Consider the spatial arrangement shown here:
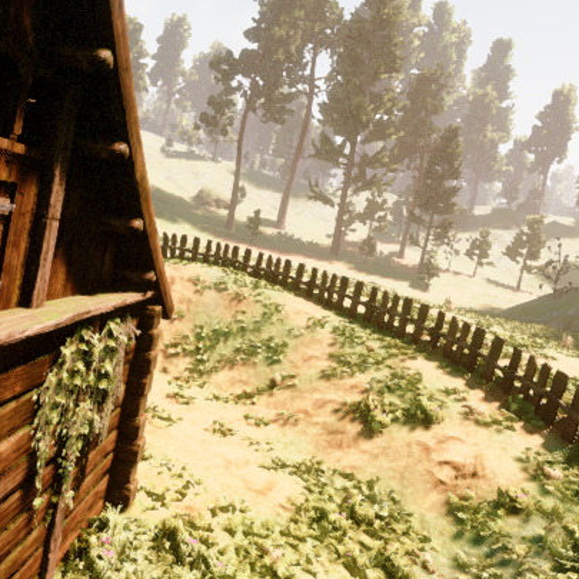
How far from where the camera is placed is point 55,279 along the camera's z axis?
5.14 m

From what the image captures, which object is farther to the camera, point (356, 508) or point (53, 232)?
point (356, 508)

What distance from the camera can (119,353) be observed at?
6.65 meters

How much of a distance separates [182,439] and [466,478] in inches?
234

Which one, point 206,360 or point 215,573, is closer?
point 215,573

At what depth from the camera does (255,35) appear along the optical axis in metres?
50.6

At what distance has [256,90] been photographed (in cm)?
5304

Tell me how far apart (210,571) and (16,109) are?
6.52 m

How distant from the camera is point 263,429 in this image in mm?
12066

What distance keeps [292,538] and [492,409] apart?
644cm

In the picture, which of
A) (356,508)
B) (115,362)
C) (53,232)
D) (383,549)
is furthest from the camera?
(356,508)

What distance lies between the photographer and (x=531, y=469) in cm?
1025

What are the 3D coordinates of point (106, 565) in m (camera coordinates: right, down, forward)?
(-2.45, 3.60, 6.27)

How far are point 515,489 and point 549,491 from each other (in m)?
0.61

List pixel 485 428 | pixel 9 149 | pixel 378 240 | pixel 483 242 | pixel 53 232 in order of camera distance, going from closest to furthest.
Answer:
pixel 9 149 → pixel 53 232 → pixel 485 428 → pixel 483 242 → pixel 378 240

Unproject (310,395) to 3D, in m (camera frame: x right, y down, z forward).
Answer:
(0.51, 2.83, 13.21)

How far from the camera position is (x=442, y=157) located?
50384 mm

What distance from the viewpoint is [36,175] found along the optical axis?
14.2 feet

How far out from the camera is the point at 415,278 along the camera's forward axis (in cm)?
5027

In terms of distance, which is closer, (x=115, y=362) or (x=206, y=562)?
(x=115, y=362)

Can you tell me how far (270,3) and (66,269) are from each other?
53.1 m

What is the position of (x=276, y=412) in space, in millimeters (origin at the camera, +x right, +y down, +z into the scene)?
(-430, 3250, 12923)

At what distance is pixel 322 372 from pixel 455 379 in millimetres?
3583
